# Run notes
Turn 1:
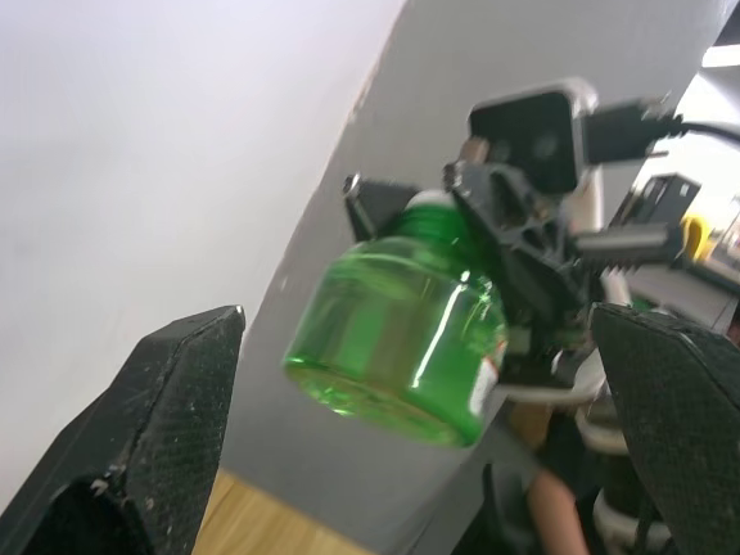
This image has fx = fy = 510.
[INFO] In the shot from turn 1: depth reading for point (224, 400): 9.3 cm.
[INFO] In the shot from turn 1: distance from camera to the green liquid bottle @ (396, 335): 12.9 cm.
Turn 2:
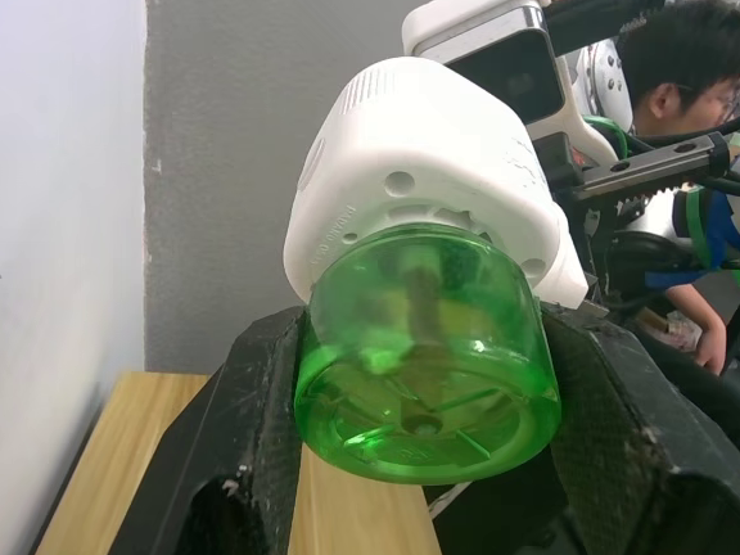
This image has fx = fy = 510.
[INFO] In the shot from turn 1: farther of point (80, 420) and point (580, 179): Point (580, 179).
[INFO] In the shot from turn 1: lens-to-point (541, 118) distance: 19.8 cm.
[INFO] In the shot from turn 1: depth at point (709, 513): 6.9 cm.
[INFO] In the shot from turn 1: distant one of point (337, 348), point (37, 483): Point (337, 348).
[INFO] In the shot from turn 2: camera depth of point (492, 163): 9.5 cm.
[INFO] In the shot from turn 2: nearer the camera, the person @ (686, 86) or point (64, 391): Point (64, 391).
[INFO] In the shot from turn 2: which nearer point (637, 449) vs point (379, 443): Point (637, 449).
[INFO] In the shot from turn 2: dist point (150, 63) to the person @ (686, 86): 86.3 cm.
